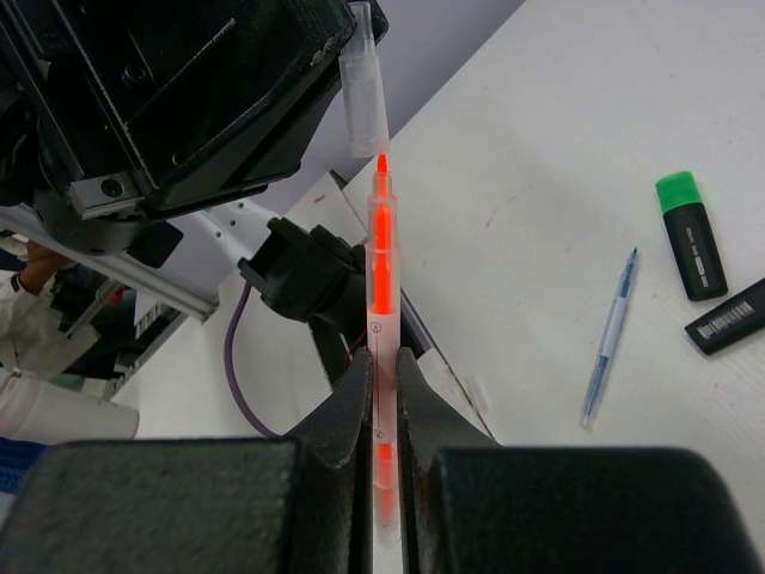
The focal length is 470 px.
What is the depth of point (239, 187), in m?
0.162
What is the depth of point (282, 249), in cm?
41.7
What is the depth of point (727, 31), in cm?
40.7
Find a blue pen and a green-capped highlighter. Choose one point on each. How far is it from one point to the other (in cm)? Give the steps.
Blue pen: pixel (610, 341), depth ≈ 34.4 cm
Green-capped highlighter: pixel (691, 233), depth ≈ 33.4 cm
Gap in the image plane ≈ 9.5 cm
Depth gap = 34.4 − 33.4 = 1.0 cm
Total distance = √(gap in the image plane² + depth gap²) = √(9.5² + 1.0²) = 9.6 cm
